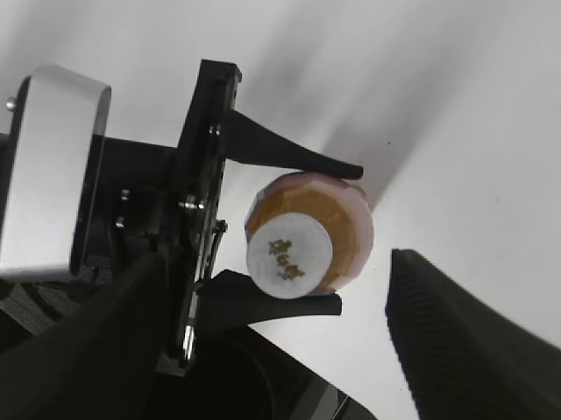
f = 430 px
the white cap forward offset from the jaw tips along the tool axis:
3 centimeters
